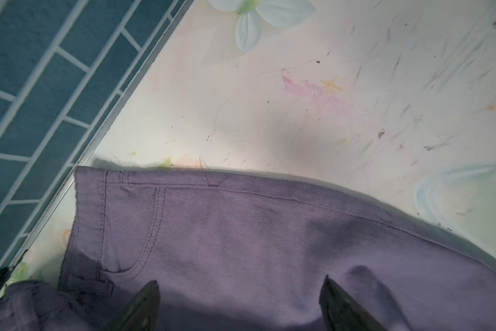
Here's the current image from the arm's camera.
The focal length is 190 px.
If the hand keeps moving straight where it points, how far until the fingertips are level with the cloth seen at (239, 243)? 77mm
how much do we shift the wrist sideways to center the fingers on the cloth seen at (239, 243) left: 2mm
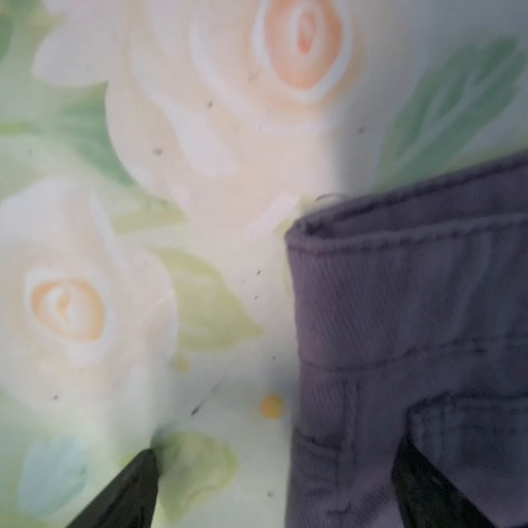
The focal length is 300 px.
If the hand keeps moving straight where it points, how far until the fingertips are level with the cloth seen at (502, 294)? 8mm
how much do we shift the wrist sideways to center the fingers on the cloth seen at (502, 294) right: 62mm
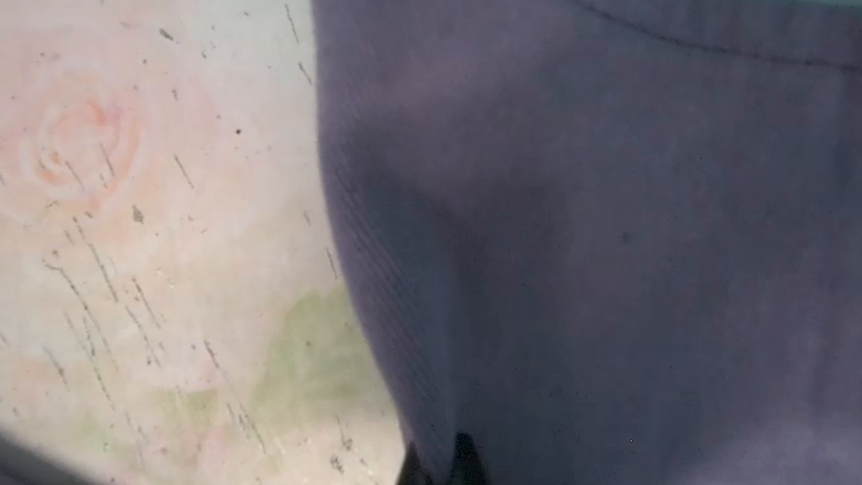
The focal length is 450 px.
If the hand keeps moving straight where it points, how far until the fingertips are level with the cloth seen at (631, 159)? 38mm
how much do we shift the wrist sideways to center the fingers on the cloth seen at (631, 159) right: 49mm
